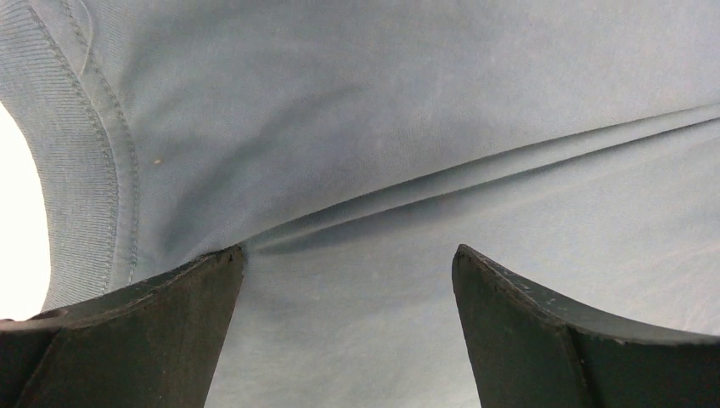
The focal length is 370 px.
Q: In three-dimensional space, how far apart are pixel (30, 171) and the cloth at (382, 128)? (Unit: centimetres) Answer in a sentence.
A: Taking depth into account, pixel (30, 171) and the cloth at (382, 128) are 12.0 centimetres apart.
Q: In three-dimensional space, how far apart are pixel (657, 178) and pixel (627, 260)? (Unit: centimetres) Answer in a sentence.
A: Taking depth into account, pixel (657, 178) and pixel (627, 260) are 5.7 centimetres apart.
Q: In three-dimensional space, how far apart are pixel (70, 65) and pixel (582, 195)? (Unit: centimetres) Answer in a sentence.
A: Taking depth into account, pixel (70, 65) and pixel (582, 195) are 23.4 centimetres apart.
Q: In three-dimensional space, how far apart are pixel (308, 255) and pixel (64, 233)? (Unit: centimetres) Answer in a sentence.
A: Taking depth into account, pixel (308, 255) and pixel (64, 233) are 8.8 centimetres apart.
Q: Distance of the cloth at (382, 128) from the lens? (Unit: centimetres) Answer in a sentence.
A: The camera sees the cloth at (382, 128) at a depth of 14.6 centimetres.
Q: Give me the range from the camera to pixel (308, 255). (Unit: centimetres) Answer in a sentence.
A: As far as I can tell, pixel (308, 255) is 15.9 centimetres from the camera.
Q: Which is closer to where the photo was taken from, pixel (64, 233) or pixel (627, 260)? Answer in a sentence.
A: Between pixel (64, 233) and pixel (627, 260), the one closer to the camera is pixel (64, 233).
